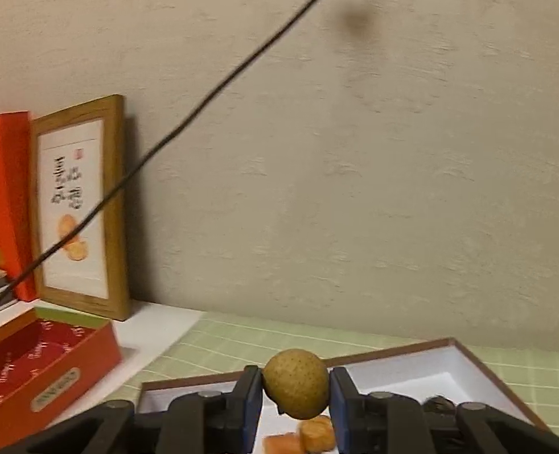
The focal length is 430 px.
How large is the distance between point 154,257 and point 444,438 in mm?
643

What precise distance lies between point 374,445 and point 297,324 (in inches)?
18.87

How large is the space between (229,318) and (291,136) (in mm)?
266

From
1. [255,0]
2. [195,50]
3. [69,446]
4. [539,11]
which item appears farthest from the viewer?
[195,50]

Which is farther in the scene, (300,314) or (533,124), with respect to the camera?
(300,314)

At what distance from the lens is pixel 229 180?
588 mm

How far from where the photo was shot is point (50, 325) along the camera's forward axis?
54.1cm

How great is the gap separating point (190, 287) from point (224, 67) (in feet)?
1.115

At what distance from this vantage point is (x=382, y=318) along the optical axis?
0.542 m

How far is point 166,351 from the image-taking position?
1.691 feet

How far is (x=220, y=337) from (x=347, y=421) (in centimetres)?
46.6

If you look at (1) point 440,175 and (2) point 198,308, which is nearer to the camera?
(1) point 440,175

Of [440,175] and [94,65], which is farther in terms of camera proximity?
[94,65]

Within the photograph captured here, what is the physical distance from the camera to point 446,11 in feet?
1.382

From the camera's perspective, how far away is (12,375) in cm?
46.5

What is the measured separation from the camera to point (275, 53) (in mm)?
518

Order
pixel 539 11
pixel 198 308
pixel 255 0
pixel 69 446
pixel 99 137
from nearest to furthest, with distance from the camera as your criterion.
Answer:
pixel 69 446, pixel 539 11, pixel 255 0, pixel 99 137, pixel 198 308

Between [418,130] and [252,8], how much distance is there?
270 millimetres

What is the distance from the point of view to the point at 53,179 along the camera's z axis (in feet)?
2.211

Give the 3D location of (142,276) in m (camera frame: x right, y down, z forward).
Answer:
(-0.237, 0.082, 0.703)

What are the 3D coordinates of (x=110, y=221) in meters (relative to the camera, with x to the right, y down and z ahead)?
(-0.255, -0.013, 0.609)

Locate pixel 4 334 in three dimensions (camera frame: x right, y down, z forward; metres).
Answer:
(-0.391, 0.139, 0.496)

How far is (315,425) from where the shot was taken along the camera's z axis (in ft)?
1.089
